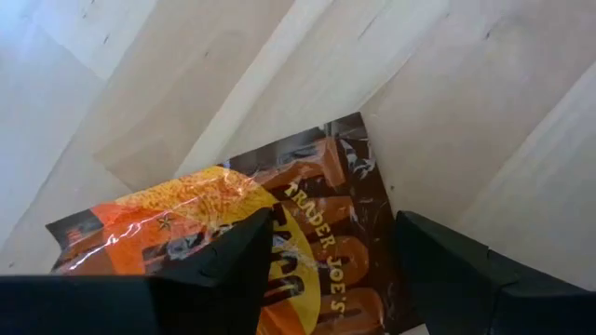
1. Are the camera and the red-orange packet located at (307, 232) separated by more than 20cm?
No
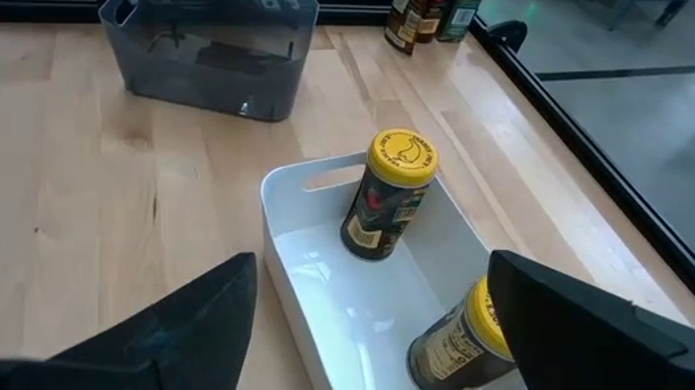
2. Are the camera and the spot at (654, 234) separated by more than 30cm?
Yes
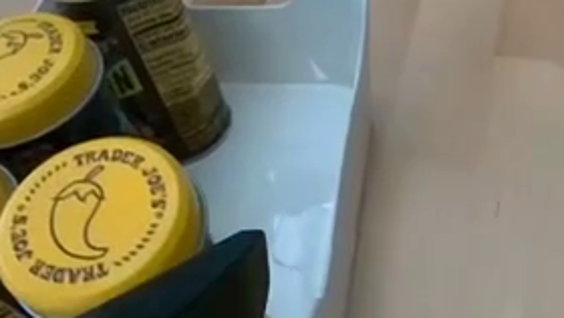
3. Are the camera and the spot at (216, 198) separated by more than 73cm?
No
